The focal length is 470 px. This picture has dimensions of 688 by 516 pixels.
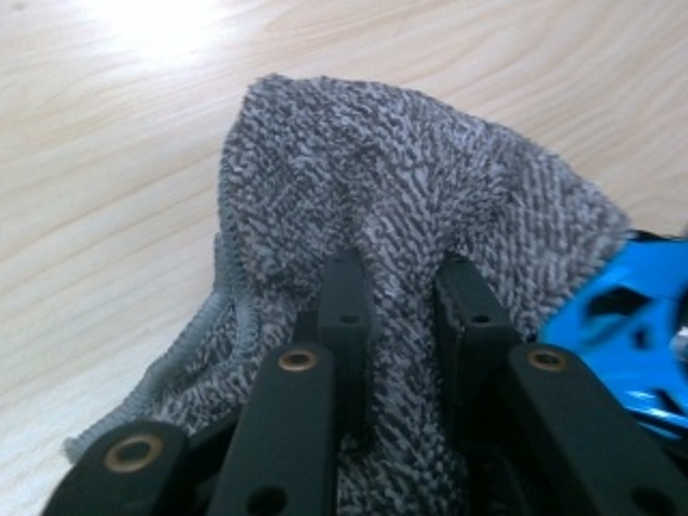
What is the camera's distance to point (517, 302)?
0.308 ft

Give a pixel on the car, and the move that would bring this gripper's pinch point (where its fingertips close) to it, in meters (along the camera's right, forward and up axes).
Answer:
(669, 323), offset (0.062, -0.008, -0.008)

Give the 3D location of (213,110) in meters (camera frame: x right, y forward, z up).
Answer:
(-0.052, 0.185, 0.059)

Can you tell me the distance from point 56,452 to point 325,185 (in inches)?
4.13

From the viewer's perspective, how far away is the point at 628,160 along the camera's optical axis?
0.740 feet

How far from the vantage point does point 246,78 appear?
19.6 centimetres

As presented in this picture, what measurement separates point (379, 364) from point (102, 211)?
0.121 meters

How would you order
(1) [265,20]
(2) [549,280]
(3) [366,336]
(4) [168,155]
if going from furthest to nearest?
(1) [265,20] → (4) [168,155] → (2) [549,280] → (3) [366,336]

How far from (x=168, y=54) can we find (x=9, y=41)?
58mm

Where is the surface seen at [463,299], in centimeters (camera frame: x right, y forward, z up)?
(2.1, 8.0, -0.7)

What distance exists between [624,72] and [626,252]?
214mm

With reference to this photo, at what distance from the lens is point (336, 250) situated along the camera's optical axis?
0.326 feet

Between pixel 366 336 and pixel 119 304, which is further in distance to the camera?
pixel 119 304

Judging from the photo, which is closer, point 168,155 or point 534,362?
point 534,362

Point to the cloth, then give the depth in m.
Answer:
[400,183], 0.095 m

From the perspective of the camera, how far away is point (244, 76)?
19.6cm

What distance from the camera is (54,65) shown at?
178 millimetres

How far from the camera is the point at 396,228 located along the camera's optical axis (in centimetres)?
9.3

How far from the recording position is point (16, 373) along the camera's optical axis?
13.3 cm
